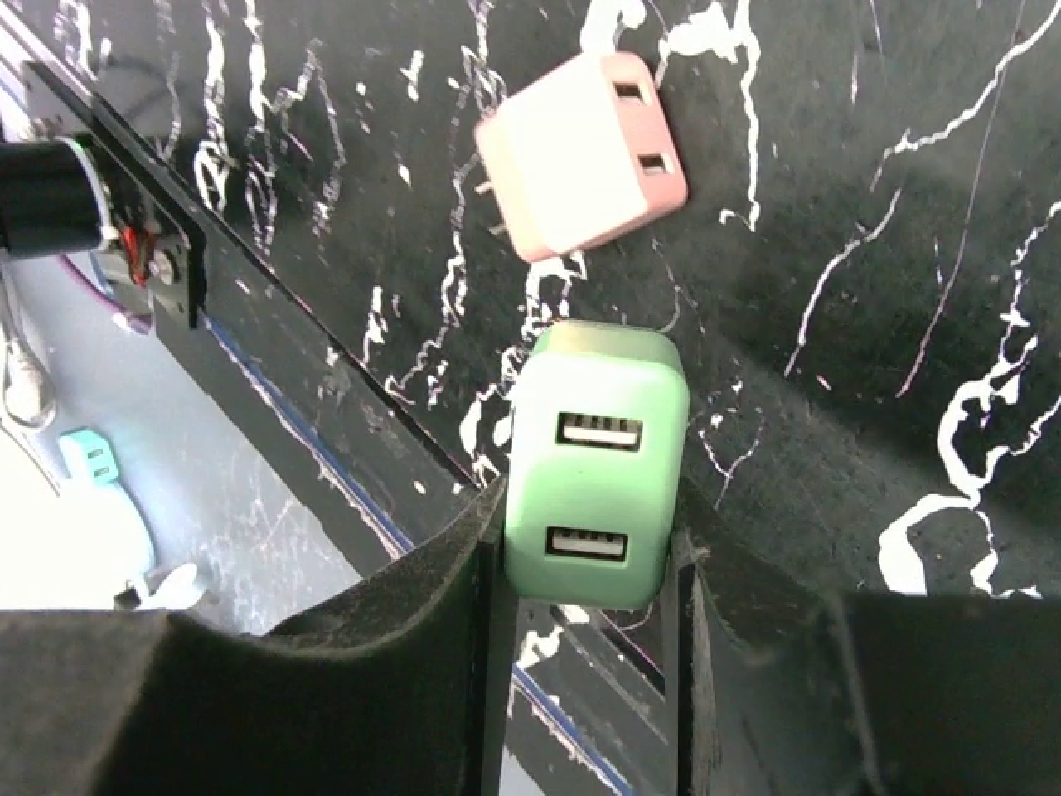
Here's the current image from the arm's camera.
If the two objects were actually the same size, which would look bigger in the image, the mint-green plug seen at [595, 481] or the pink plug seen at [582, 153]? -> the mint-green plug
Of the statements the mint-green plug seen at [595, 481] is nearer or the pink plug seen at [582, 153] is nearer, regarding closeness to the lens, which one is an error? -> the pink plug is nearer
Were the photo printed and hung upside down on a wall, which of the mint-green plug seen at [595, 481] or the pink plug seen at [582, 153] would be seen nearer the floor? -> the pink plug
